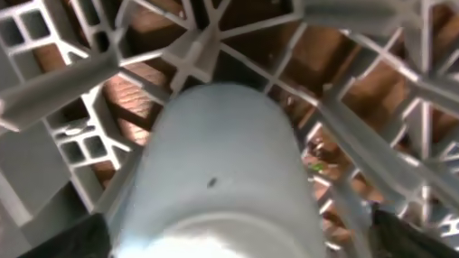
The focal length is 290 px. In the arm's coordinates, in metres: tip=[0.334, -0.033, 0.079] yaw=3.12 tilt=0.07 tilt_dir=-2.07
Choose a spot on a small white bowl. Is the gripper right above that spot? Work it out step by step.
Small white bowl: pixel (219, 177)
Going straight down, the gripper lands at: (229, 143)
Gap right in the picture ≈ -0.004 m
Gap up in the picture ≈ 0.026 m, ignoring height (the point only appears below the landing spot because of the viewpoint)
Picture right, in the arm's axes = (cos(yaw), sin(yaw)) = (cos(3.12), sin(3.12)) = (-1.000, 0.022)
Picture up, in the arm's axes = (-sin(yaw), cos(yaw)) = (-0.022, -1.000)
Move = gap right × picture right + gap up × picture up = -0.004 × (-1.000, 0.022) + 0.026 × (-0.022, -1.000) = (0.003, -0.026) m
Target = tip + move = (0.334, -0.033) + (0.003, -0.026) = (0.337, -0.059) m
Distance to move = √(0.003² + (-0.026)²) = 0.026 m
Lined up (within 0.02 m)? 0.026 ≥ 0.02, so no
